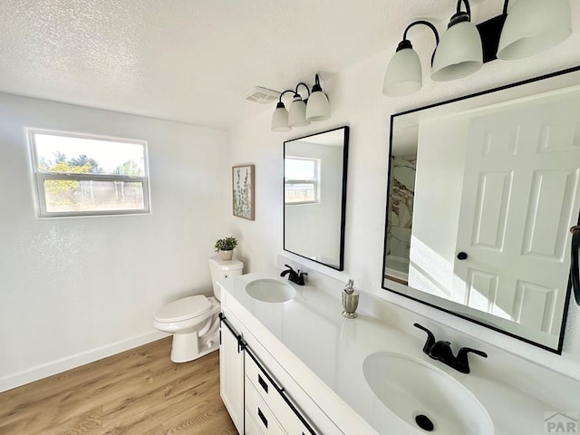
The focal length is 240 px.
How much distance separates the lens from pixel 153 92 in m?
1.61

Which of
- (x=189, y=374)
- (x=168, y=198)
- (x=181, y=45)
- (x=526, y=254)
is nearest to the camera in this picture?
(x=526, y=254)

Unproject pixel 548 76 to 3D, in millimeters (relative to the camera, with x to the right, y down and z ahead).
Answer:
(756, -412, 701)

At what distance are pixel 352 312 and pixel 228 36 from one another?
137 cm

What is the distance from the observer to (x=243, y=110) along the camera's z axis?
6.39 ft

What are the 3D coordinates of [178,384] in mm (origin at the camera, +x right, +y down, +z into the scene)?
(-883, 1320, 1894)

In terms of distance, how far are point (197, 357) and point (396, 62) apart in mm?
2564

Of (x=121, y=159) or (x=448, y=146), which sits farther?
(x=121, y=159)

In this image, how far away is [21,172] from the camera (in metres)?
1.74

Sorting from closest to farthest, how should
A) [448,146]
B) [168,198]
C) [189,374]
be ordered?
[448,146], [189,374], [168,198]

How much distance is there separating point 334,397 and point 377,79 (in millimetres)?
1316

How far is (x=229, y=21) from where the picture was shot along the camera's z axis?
3.05 ft

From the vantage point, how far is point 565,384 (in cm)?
70

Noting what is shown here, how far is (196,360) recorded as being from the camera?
2.17 metres

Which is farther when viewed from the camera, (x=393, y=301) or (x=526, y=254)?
(x=393, y=301)

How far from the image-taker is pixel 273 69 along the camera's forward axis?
1293 mm

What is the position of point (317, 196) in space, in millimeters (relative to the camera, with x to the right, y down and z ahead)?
(176, -136, 1531)

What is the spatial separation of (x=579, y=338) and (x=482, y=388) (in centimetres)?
30

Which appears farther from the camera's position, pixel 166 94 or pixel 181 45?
pixel 166 94

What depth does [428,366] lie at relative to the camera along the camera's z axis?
34.2 inches

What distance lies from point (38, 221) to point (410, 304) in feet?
8.51

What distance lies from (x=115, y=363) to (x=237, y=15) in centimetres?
273

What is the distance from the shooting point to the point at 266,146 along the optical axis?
6.46 ft
